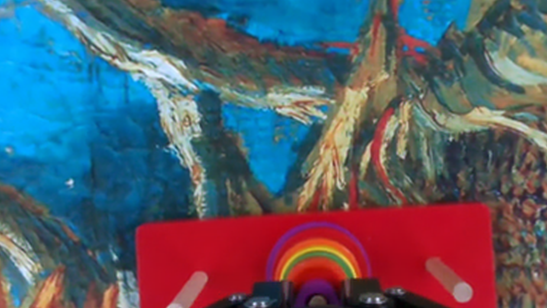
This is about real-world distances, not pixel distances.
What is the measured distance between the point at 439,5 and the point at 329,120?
8.3 centimetres

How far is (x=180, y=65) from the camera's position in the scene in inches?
13.42

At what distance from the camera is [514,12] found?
33.1 cm

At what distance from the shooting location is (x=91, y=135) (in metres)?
0.345

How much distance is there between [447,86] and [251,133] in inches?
4.17

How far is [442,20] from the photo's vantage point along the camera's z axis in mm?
333

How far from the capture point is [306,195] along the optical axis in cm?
34.2

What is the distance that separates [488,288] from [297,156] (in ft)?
0.388

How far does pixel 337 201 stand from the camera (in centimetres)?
34.2

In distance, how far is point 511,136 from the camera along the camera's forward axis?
335 mm

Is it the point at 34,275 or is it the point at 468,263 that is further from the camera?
the point at 34,275

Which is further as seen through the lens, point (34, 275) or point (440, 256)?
point (34, 275)

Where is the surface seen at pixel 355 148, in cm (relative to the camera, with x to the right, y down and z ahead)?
(4.3, -0.3, 33.9)

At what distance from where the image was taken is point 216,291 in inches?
13.18

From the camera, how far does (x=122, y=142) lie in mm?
345

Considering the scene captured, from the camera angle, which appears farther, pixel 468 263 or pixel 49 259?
pixel 49 259

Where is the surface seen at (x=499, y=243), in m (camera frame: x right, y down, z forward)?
(0.119, 0.047, 0.338)

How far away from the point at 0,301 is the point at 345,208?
183mm

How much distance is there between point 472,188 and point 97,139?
19.6 centimetres

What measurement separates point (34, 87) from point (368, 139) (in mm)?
174

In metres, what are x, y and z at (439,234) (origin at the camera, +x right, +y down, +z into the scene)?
(0.084, 0.041, 0.327)
